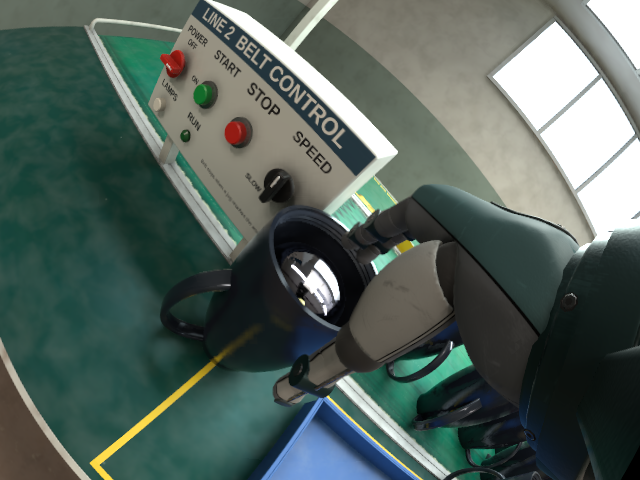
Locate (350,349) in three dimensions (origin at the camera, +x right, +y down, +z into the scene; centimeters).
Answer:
(1.1, 4.0, 9.7)

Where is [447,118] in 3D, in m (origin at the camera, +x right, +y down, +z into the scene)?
(1.195, -1.139, 2.305)

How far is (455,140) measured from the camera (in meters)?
2.34

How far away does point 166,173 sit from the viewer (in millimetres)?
456

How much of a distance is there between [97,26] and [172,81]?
2.04 meters

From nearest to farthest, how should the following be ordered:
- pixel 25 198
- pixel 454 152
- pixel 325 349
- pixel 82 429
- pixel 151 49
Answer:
pixel 325 349 → pixel 82 429 → pixel 25 198 → pixel 151 49 → pixel 454 152

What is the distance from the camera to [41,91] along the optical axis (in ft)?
1.04

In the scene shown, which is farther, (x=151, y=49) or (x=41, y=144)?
(x=151, y=49)

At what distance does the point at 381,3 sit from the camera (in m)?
2.12

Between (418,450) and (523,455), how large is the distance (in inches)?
13.26

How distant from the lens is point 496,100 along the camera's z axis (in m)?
2.02

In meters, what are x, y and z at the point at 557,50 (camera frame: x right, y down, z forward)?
(2.184, -1.743, 1.522)

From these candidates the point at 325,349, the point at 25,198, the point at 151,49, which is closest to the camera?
the point at 325,349

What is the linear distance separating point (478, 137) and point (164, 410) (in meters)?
2.82

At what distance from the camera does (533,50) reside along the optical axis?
165.0 cm

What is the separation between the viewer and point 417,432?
1.573ft

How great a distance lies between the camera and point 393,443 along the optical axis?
427 mm

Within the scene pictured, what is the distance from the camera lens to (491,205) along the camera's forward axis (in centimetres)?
8.6

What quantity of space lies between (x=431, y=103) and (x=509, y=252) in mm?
2794

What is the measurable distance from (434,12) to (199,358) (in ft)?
10.19

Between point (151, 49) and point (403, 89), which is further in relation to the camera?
point (403, 89)

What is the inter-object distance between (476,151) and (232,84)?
8.586 ft

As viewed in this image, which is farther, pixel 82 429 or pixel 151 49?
pixel 151 49
